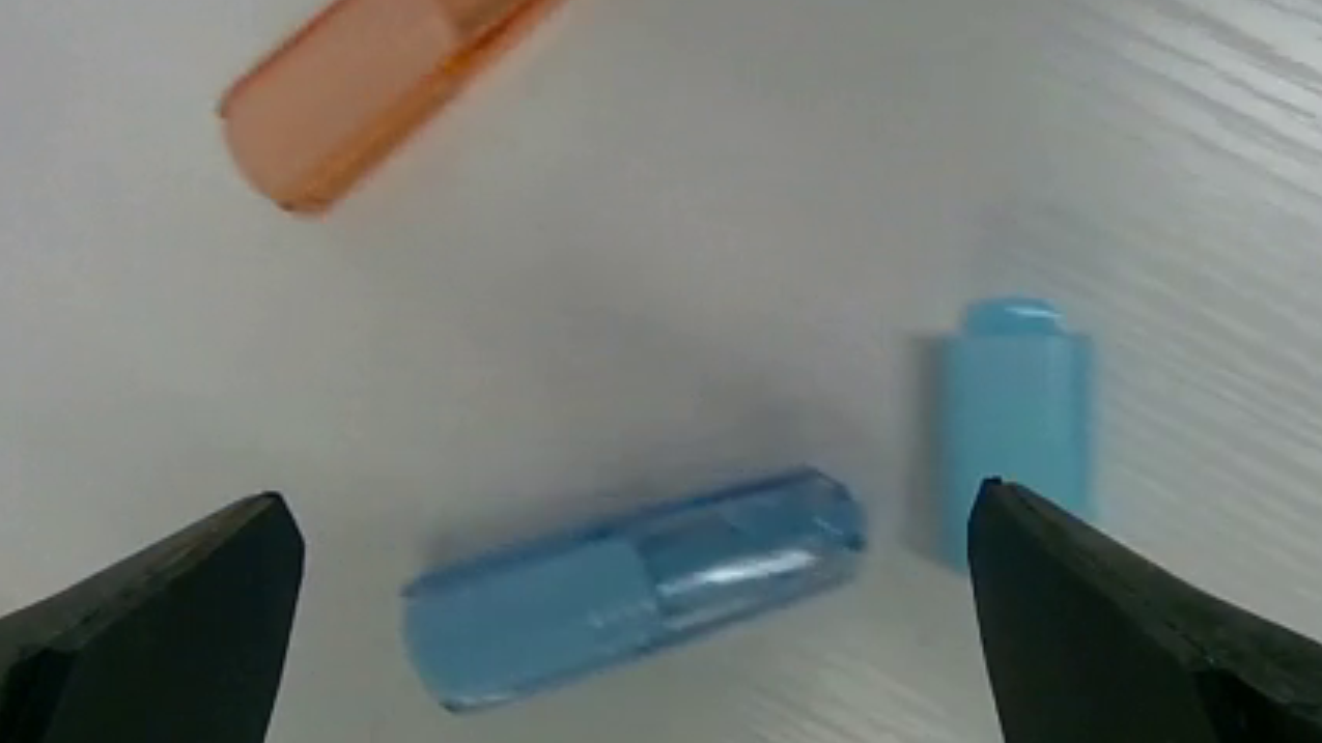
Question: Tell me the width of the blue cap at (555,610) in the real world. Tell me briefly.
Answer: The blue cap at (555,610) measures 2.3 cm across.

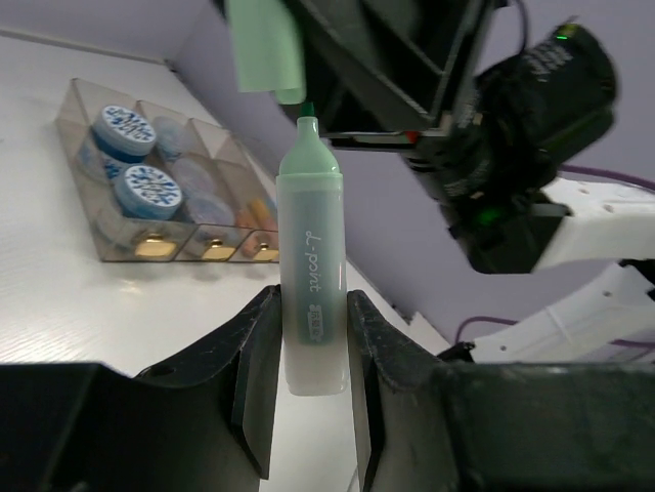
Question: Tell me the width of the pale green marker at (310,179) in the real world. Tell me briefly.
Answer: The pale green marker at (310,179) measures 2.3 cm across.

